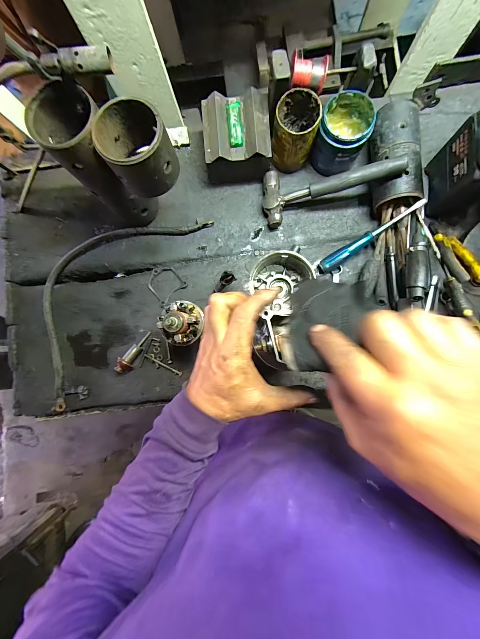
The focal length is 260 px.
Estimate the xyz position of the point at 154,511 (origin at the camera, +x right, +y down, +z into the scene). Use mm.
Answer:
(-89, 201, 272)

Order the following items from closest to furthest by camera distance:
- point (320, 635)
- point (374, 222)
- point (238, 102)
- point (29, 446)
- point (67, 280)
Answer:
1. point (320, 635)
2. point (238, 102)
3. point (374, 222)
4. point (67, 280)
5. point (29, 446)

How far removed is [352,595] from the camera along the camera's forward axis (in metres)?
0.167

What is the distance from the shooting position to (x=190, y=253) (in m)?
0.547

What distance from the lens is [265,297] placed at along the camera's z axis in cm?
24.5

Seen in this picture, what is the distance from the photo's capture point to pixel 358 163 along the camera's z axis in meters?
0.532

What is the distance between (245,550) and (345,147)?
0.566 m

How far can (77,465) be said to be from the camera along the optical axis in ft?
4.361

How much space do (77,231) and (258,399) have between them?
57.1cm

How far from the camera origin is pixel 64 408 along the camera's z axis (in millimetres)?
547

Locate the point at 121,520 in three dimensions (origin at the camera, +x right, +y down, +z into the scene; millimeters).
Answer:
(-123, 209, 272)

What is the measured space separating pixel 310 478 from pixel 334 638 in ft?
0.367

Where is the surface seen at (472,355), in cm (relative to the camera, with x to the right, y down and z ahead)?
(14.1, 2.2, 15.8)

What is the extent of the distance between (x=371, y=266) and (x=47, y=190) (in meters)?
0.668

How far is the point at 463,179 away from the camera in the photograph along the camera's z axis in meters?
0.422

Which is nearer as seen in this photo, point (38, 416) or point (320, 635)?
point (320, 635)

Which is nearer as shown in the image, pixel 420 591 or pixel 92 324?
pixel 420 591

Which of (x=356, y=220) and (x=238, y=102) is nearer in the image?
(x=238, y=102)

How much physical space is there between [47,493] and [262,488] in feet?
5.579

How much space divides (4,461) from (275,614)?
1925mm

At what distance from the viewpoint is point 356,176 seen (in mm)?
449

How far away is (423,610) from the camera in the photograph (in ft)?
0.521

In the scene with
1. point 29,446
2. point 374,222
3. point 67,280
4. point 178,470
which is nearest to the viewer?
point 178,470
